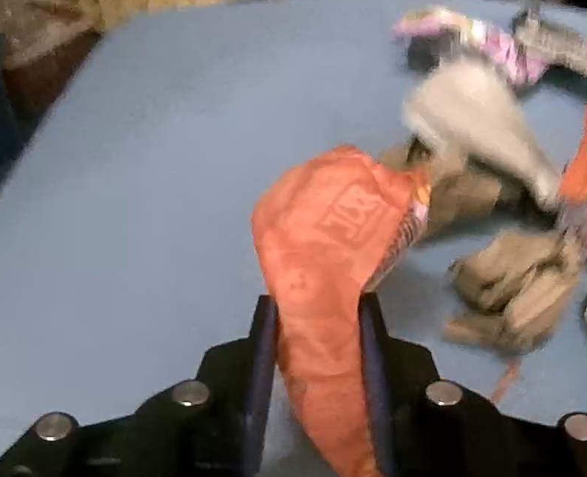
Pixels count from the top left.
Prompt: Would you say the spot at pixel x=112, y=472 lies more than 4 inches from where the camera is?
(a) Yes
(b) No
Response: (b) No

Prompt: Distance, the spot at pixel x=101, y=112 to the spot at pixel x=26, y=161?
(a) 4.2 inches
(b) 2.6 inches
Response: (b) 2.6 inches

Prompt: Okay, how far behind the spot at pixel x=101, y=112 does the spot at pixel x=550, y=10 sit?
(a) 5.8 inches
(b) 3.5 inches
Response: (b) 3.5 inches

Prompt: For this image, determine the depth of the spot at pixel x=239, y=54.
(a) 7.9 inches
(b) 13.1 inches
Response: (b) 13.1 inches

Prompt: Out of the spot at pixel x=569, y=321 and the spot at pixel x=296, y=299, which one is the farther away?
(a) the spot at pixel x=569, y=321
(b) the spot at pixel x=296, y=299
Response: (a) the spot at pixel x=569, y=321

Prompt: What's the camera depth reading for the spot at pixel x=26, y=161?
(a) 108.1 inches
(b) 10.5 inches
(c) 22.9 inches
(d) 49.7 inches
Response: (b) 10.5 inches

Prompt: Measure the spot at pixel x=112, y=472 to the spot at pixel x=569, y=321, straight line.
(a) 7.1 inches
(b) 11.6 inches
Response: (a) 7.1 inches

